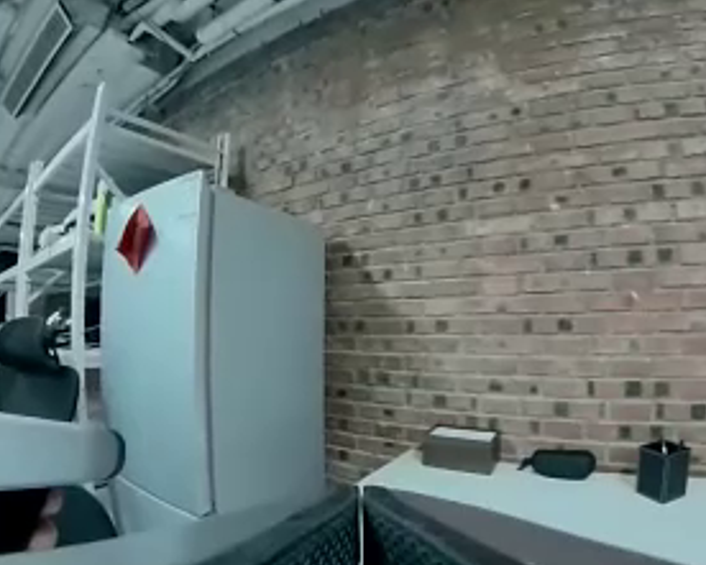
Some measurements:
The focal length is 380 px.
**Point (410,16) is how far from the camera, in cm? A rough figure will do. Tell me briefly.**
Roughly 130 cm from the viewpoint.

**What's the distance to point (221,338) from the camera position, in cm? A rough figure will do. Tell me briefly.**
Looks like 91 cm.

**how far is point (364,14) from point (221,141) in real life
Report lengths in cm. A rough figure will do. Tell me briefly.**
82 cm or so.

**At what distance from the camera does point (144,256) appear, in cm? A rough figure will do. Answer in a sentence.**
The camera is 96 cm from point (144,256).

